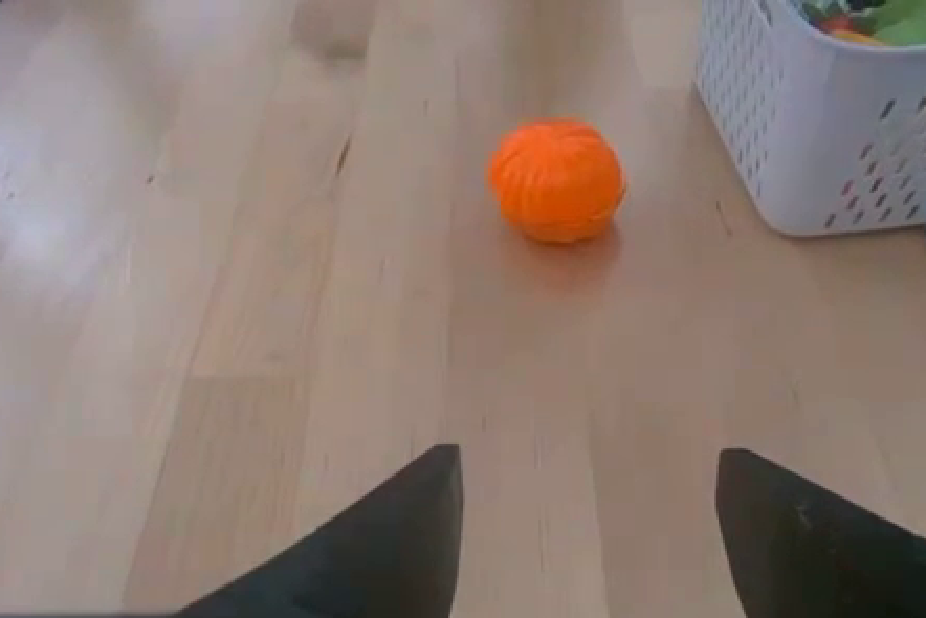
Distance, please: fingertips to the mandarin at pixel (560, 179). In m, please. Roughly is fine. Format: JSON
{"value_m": 0.17}
